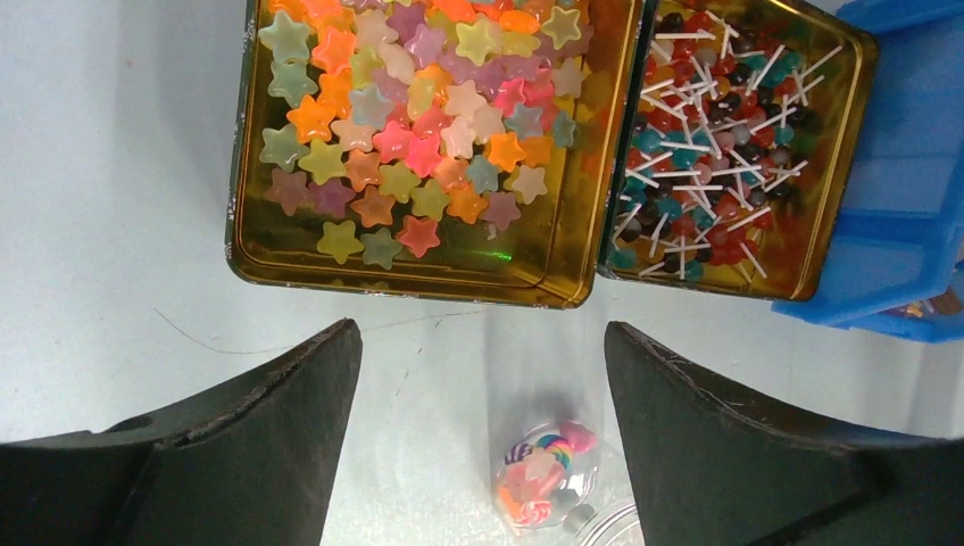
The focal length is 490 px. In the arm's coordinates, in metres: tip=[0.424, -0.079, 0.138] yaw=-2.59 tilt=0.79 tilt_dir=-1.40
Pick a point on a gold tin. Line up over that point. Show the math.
Gold tin: pixel (409, 125)
Spot straight below the gripper: (412, 283)
Gap right in the picture: about 0.007 m
Gap up in the picture: about 0.076 m
Picture right, in the arm's axes = (cos(yaw), sin(yaw)) = (cos(-2.59), sin(-2.59)) = (-0.852, -0.524)
Picture up, in the arm's axes = (-sin(yaw), cos(yaw)) = (0.524, -0.852)
Move = gap right * picture right + gap up * picture up = 0.007 * (-0.852, -0.524) + 0.076 * (0.524, -0.852) = (0.034, -0.068) m
Goal = tip + move = (0.424, -0.079) + (0.034, -0.068) = (0.458, -0.147) m
Length of the move = sqrt(0.034^2 + (-0.068)^2) = 0.076 m
Lined up before the move (within 0.02 m)? 0.076 >= 0.02, so no
